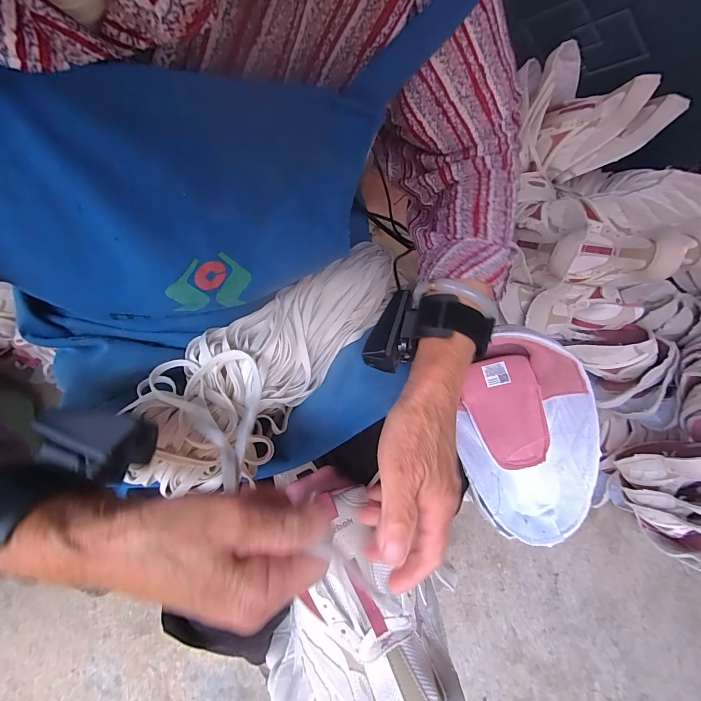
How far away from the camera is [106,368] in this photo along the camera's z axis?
329 millimetres

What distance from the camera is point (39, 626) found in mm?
642

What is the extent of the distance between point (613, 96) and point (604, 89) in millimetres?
68

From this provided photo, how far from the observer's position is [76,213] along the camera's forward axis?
0.650ft

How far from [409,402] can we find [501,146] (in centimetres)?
20.4

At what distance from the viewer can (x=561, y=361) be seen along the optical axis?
34.7 centimetres

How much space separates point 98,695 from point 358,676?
66.6cm

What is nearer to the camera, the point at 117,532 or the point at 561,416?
the point at 117,532

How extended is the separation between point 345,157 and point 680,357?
2.330 feet

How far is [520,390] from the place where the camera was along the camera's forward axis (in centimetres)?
39.5

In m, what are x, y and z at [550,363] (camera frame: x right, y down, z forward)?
(0.204, 0.013, 0.360)

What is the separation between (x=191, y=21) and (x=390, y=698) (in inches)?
16.12

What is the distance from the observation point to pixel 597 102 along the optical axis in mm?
598

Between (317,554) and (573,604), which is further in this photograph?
(573,604)

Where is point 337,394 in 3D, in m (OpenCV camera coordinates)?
(-0.014, 0.046, 0.368)

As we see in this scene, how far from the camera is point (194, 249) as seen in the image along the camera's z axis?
25.4cm

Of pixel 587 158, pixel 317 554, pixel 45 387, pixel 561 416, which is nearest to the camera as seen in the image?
pixel 317 554

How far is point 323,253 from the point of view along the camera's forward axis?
0.315 m

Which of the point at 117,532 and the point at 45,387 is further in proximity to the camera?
the point at 45,387

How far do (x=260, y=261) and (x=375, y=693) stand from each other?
33.9cm

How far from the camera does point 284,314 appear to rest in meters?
0.347

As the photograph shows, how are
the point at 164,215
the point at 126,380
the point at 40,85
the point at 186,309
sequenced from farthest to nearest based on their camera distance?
the point at 126,380, the point at 186,309, the point at 164,215, the point at 40,85

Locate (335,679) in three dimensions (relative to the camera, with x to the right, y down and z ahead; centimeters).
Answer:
(-1.2, 26.4, 28.3)
